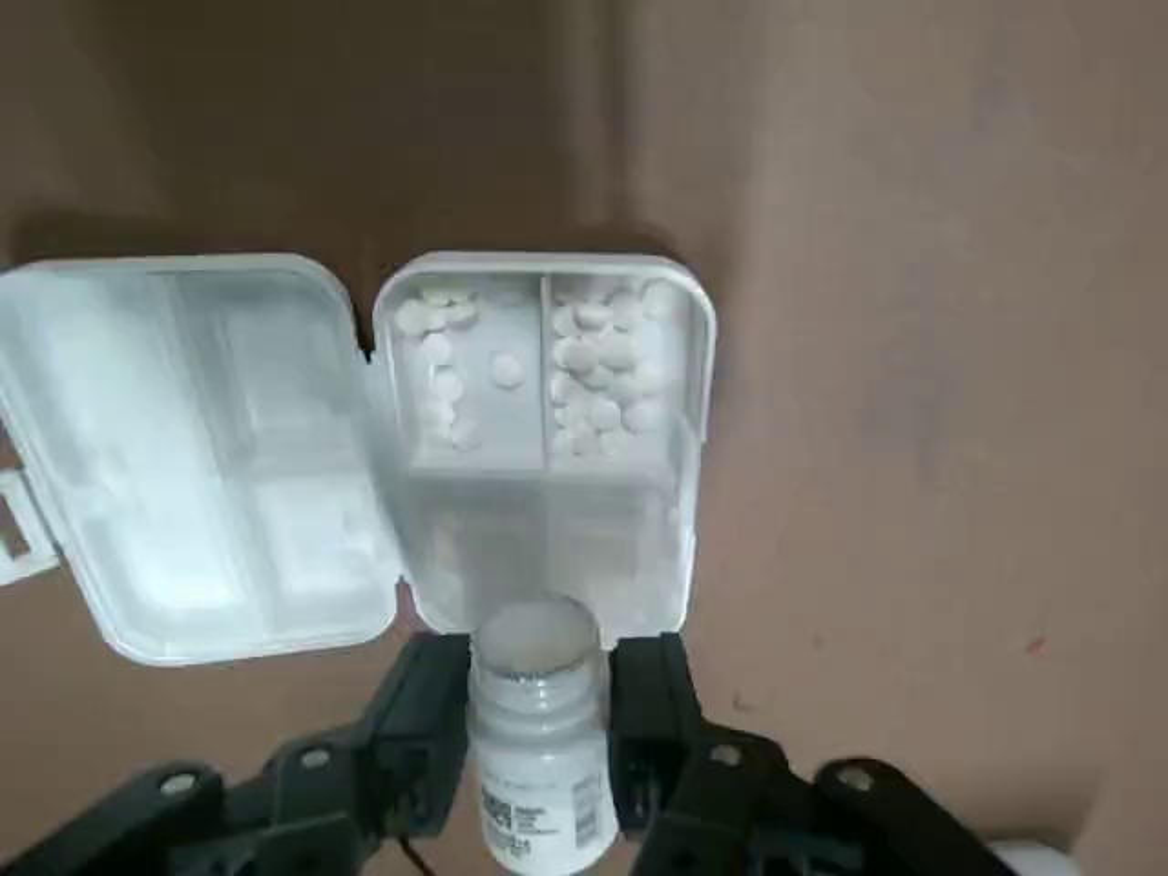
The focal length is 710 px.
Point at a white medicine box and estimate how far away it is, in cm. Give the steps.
Pixel: (241, 479)
Edge pixels: (27, 462), (700, 452)
Size in pixels = √((700 − 27)² + (462 − 452)²) = 673 px
Physical size ≈ 15.1 cm
Depth = focal length × physical size ÷ size in pixels = 710 × 15.1 ÷ 673 = 15.9 cm
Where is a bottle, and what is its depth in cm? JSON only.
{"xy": [537, 657], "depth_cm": 12.1}
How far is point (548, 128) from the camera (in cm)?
14.9
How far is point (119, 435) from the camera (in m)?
0.16
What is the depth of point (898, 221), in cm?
16.4
